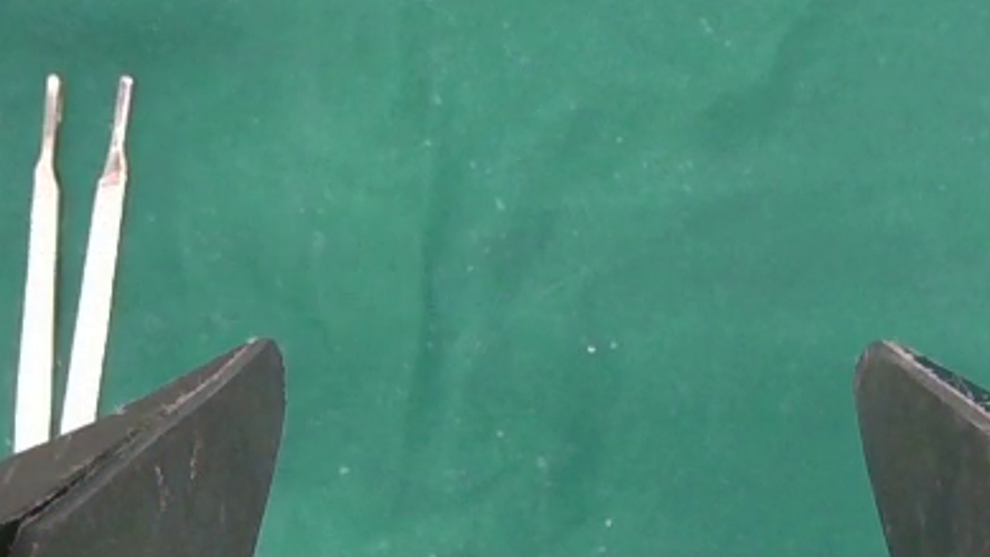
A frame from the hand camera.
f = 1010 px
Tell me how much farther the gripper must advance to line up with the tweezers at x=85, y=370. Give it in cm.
9.4 centimeters.
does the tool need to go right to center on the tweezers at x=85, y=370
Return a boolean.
False
